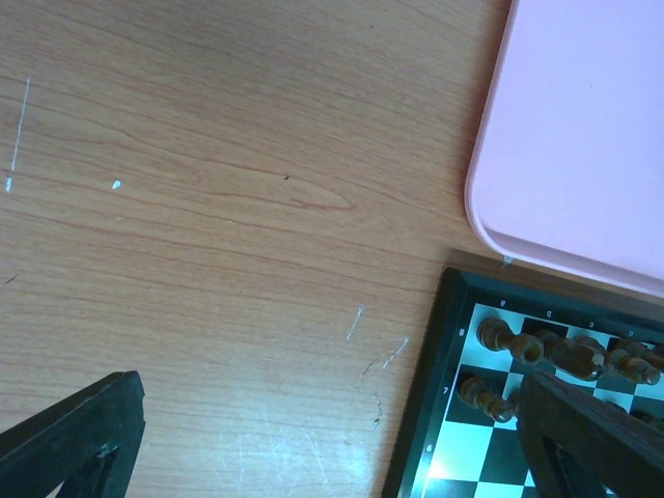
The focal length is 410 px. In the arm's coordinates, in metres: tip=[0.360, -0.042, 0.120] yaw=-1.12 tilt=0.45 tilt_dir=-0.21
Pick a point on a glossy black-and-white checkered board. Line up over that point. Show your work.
Glossy black-and-white checkered board: pixel (478, 462)
Going straight down, the gripper lands at: (268, 305)
Error right in the picture ≈ 0.111 m
Error up in the picture ≈ -0.090 m
Picture right, in the arm's axes = (cos(yaw), sin(yaw)) = (cos(-1.12), sin(-1.12)) = (0.436, -0.900)
Picture up, in the arm's axes = (-sin(yaw), cos(yaw)) = (0.900, 0.436)
Move = error right · picture right + error up · picture up = 0.111 · (0.436, -0.900) + (-0.090) · (0.900, 0.436) = (-0.033, -0.139) m
Target = tip + move = (0.360, -0.042) + (-0.033, -0.139) = (0.327, -0.181) m
Length of the move = √((-0.033)² + (-0.139)²) = 0.143 m
Lined up to begin with (within 0.02 m)? 0.143 ≥ 0.02, so no
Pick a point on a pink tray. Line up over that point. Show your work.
Pink tray: pixel (565, 182)
Going straight down, the gripper lands at: (268, 305)
Error right in the picture ≈ 0.172 m
Error up in the picture ≈ 0.063 m
Picture right, in the arm's axes = (cos(yaw), sin(yaw)) = (cos(-1.12), sin(-1.12)) = (0.436, -0.900)
Picture up, in the arm's axes = (-sin(yaw), cos(yaw)) = (0.900, 0.436)
Move = error right · picture right + error up · picture up = 0.172 · (0.436, -0.900) + 0.063 · (0.900, 0.436) = (0.132, -0.127) m
Target = tip + move = (0.360, -0.042) + (0.132, -0.127) = (0.492, -0.169) m
Length of the move = √(0.132² + (-0.127)²) = 0.183 m
Lined up to begin with (within 0.02 m)? 0.183 ≥ 0.02, so no
